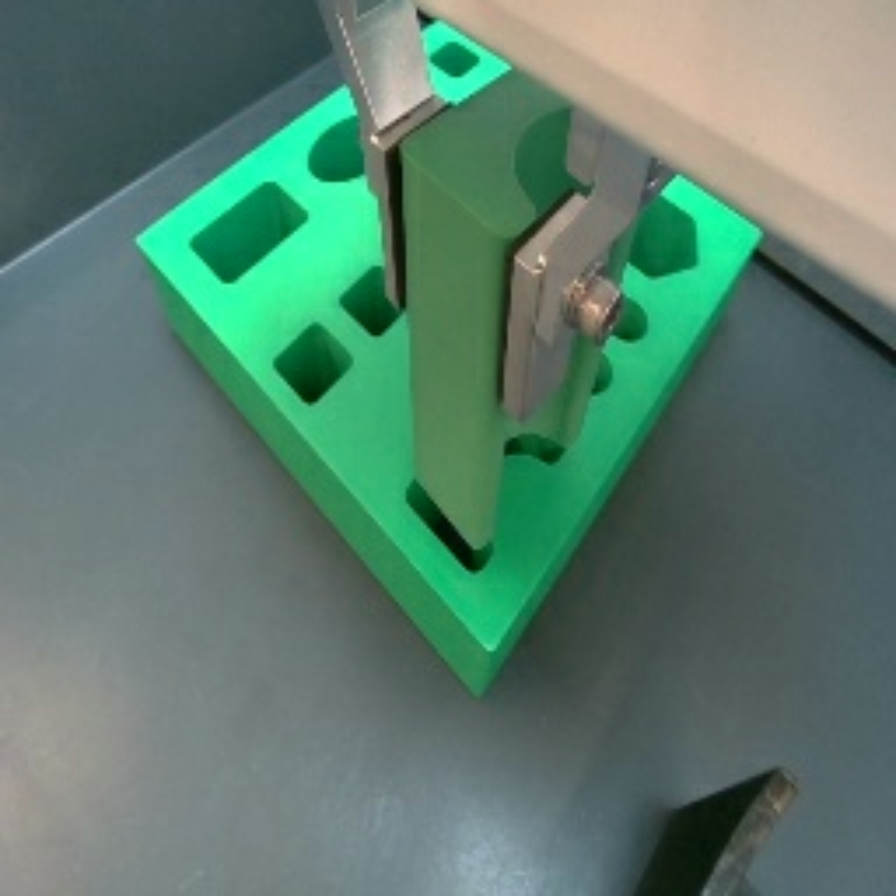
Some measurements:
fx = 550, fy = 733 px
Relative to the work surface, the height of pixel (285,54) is 16mm.
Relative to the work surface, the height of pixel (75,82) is 54mm.
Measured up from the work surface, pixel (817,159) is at 201mm.
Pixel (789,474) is 0mm above the work surface.
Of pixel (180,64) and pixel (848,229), pixel (180,64) is lower.
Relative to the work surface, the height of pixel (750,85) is 203mm.
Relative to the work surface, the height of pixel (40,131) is 43mm.
